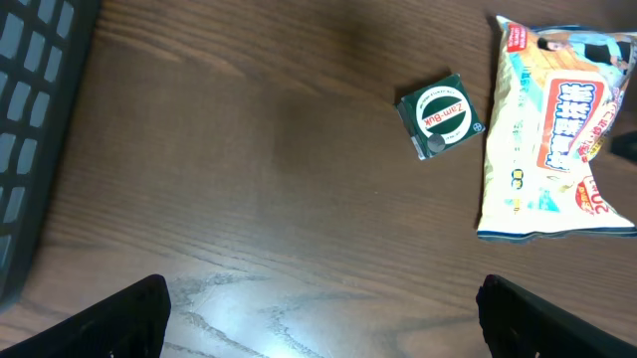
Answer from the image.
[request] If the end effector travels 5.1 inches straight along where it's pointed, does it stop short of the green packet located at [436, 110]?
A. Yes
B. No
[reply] A.
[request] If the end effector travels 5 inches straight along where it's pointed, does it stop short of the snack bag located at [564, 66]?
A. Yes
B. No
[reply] A.
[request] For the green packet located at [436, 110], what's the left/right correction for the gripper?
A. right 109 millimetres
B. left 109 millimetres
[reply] A.
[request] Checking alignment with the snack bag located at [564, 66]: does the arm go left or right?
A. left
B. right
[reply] B.
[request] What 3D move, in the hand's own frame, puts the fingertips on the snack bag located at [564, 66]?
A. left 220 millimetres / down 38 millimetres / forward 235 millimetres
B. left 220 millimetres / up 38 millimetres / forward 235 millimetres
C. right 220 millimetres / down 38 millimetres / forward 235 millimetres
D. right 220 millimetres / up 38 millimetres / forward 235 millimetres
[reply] D.
